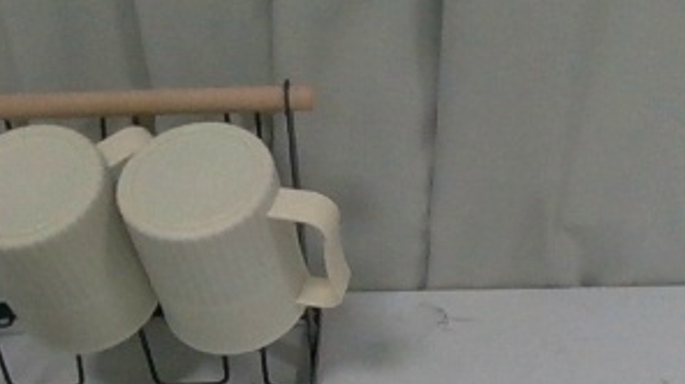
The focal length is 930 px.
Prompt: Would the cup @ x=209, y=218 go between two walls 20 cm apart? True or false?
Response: True.

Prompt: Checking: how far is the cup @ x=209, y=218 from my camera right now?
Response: About 41.7 cm.

